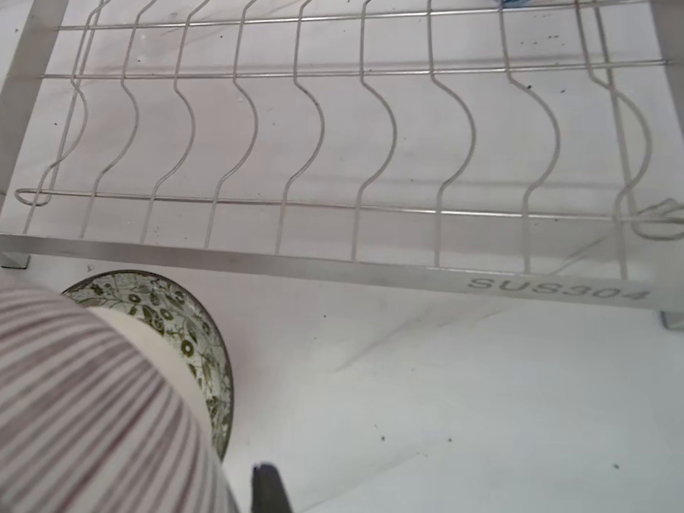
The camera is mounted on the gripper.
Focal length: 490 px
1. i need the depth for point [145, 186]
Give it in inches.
11.8 in
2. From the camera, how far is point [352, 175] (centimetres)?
30.4 cm
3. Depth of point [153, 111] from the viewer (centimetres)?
32.0 cm
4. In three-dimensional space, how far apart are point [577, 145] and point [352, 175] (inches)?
4.9 in
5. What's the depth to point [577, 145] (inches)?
12.3 in
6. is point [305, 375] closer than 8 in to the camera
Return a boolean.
false
